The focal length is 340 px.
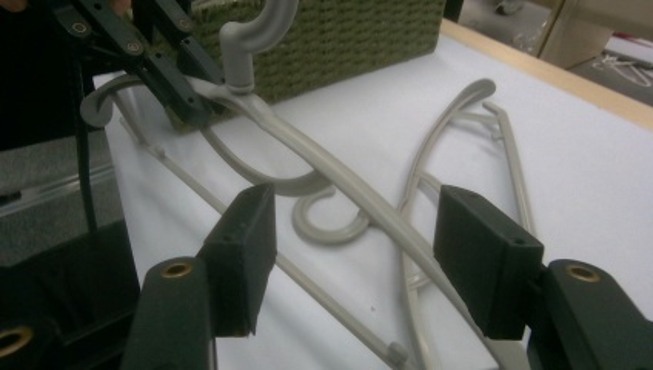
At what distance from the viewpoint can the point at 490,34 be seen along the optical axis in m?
2.094

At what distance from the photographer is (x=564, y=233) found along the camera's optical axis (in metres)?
0.267

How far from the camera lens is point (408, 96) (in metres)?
0.410

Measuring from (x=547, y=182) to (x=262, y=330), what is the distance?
0.278 meters

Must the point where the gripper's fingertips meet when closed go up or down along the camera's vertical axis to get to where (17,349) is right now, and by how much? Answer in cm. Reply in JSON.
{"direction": "down", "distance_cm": 1.9}

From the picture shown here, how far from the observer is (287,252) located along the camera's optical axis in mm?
259

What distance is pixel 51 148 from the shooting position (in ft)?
4.249

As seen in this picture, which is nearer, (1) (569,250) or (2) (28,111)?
(1) (569,250)

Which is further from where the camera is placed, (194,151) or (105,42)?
(194,151)

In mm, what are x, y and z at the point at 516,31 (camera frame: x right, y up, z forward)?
(1216, 976, 2119)

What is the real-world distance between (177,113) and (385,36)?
33.0 centimetres

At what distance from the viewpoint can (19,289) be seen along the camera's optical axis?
0.298 meters

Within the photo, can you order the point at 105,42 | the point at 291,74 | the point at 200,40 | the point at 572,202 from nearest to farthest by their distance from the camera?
1. the point at 105,42
2. the point at 572,202
3. the point at 200,40
4. the point at 291,74

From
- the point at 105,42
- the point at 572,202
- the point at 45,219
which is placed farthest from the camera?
the point at 45,219

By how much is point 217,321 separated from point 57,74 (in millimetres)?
1329

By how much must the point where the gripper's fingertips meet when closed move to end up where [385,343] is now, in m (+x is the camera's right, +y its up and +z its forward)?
(0.029, -0.094, 0.100)

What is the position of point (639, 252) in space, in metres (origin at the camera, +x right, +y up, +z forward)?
(0.239, -0.051, 0.254)

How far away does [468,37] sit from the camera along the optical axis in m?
0.535

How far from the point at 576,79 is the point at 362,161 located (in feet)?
1.208

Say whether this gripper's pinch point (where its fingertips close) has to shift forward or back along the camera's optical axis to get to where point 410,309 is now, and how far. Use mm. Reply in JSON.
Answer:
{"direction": "forward", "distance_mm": 105}

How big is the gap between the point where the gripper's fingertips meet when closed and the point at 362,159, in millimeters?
223

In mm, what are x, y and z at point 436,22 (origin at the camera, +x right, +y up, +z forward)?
(153, 224, 460)

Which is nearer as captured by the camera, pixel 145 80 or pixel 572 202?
pixel 145 80

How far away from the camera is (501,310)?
0.073m

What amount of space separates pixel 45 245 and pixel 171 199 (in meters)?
1.023

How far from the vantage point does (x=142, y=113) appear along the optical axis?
0.387 metres

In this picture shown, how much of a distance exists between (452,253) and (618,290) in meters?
0.036
